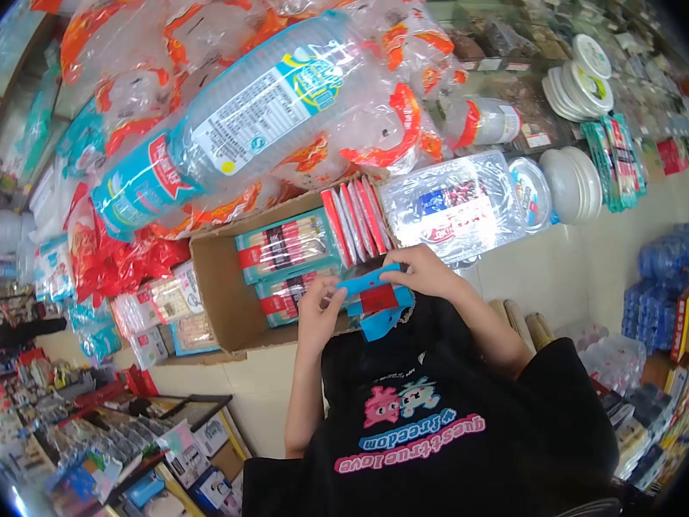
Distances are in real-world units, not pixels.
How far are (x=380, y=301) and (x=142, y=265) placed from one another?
0.552 metres

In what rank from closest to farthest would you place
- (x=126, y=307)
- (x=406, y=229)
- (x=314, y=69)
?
(x=314, y=69) → (x=406, y=229) → (x=126, y=307)

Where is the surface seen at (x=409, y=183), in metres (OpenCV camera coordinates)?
(0.125, -0.142, 0.478)

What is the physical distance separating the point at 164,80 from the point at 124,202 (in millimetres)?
168

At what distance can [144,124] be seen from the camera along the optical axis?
28.2cm

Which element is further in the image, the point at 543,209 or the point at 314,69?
the point at 543,209

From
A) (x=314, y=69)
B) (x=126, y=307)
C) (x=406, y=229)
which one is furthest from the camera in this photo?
(x=126, y=307)

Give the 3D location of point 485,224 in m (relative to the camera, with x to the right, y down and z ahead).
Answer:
(0.278, -0.065, 0.465)

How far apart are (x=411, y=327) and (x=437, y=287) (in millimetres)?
129

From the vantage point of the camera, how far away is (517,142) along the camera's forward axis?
1.817 feet

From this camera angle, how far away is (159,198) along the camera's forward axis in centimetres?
26.3

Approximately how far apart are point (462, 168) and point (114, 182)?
590 mm

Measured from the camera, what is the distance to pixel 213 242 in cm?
55.1

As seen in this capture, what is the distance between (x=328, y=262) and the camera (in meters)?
0.649

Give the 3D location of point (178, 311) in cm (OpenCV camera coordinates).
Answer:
(-42.6, 14.0, 57.6)

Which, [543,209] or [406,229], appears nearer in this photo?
[406,229]

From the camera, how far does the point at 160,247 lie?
48.4 centimetres

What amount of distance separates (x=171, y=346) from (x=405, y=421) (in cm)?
74.8

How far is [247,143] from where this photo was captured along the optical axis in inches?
8.73

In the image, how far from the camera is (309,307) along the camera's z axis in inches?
14.36

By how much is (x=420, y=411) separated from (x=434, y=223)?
0.339 meters

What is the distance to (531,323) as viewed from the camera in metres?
1.088
